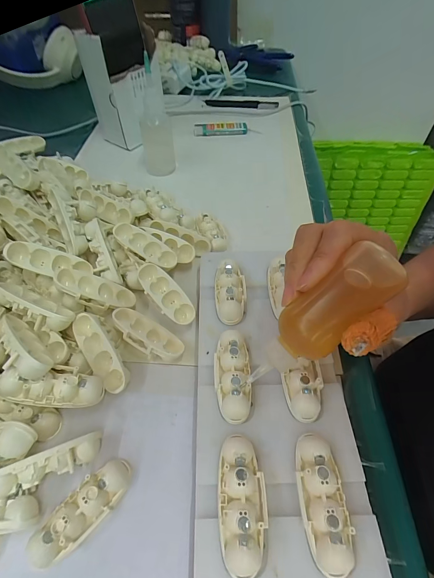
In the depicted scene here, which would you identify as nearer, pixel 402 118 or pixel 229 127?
pixel 229 127

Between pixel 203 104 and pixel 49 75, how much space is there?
286 mm

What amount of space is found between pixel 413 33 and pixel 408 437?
770mm

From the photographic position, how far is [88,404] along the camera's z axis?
208mm

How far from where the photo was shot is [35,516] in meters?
0.171

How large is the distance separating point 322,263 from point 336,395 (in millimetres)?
97

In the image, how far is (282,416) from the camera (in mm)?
200

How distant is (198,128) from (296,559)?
0.501 m

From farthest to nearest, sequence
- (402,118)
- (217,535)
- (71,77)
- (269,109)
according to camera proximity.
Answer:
1. (402,118)
2. (71,77)
3. (269,109)
4. (217,535)

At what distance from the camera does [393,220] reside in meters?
1.020

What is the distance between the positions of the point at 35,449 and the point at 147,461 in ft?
0.248

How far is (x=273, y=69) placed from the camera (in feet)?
1.982

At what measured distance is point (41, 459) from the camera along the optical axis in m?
0.179

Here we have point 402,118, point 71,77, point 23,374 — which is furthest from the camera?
point 402,118

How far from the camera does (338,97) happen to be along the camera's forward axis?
0.726m

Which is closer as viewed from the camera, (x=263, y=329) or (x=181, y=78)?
(x=263, y=329)

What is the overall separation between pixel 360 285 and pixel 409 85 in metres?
0.894

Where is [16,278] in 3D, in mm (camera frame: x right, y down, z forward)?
(-171, -9, 257)

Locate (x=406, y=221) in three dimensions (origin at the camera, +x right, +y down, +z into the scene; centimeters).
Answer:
(64.0, -22.6, 102.2)

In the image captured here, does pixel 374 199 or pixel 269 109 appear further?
pixel 374 199

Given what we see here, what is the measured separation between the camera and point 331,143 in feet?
2.932

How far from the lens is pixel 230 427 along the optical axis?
19.5cm

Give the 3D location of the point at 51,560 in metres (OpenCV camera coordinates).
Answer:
(-0.091, 0.149, 0.166)
